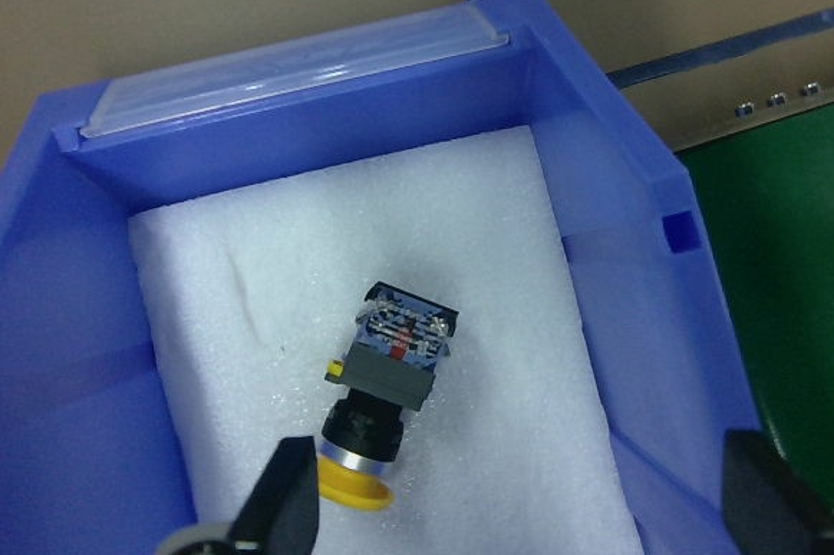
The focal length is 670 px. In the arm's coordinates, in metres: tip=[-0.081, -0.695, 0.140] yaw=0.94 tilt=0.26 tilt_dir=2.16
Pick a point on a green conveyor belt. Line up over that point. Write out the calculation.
Green conveyor belt: at (808, 197)
Going straight down, the gripper lands at: (472, 390)
Offset right in the image ~ 0.124 m
Offset up in the image ~ 0.072 m
Image right, in the arm's axes = (cos(yaw), sin(yaw)) = (cos(0.94), sin(0.94)) = (0.590, 0.808)
Image up, in the arm's axes = (-sin(yaw), cos(yaw)) = (-0.808, 0.590)
Move = offset right * image right + offset up * image up = 0.124 * (0.590, 0.808) + 0.072 * (-0.808, 0.590) = (0.015, 0.143) m
New position = tip + move = (-0.081, -0.695) + (0.015, 0.143) = (-0.066, -0.552) m
Length of the move = sqrt(0.015**2 + 0.143**2) = 0.144 m
Already lined up (within 0.02 m)? 0.144 >= 0.02, so no
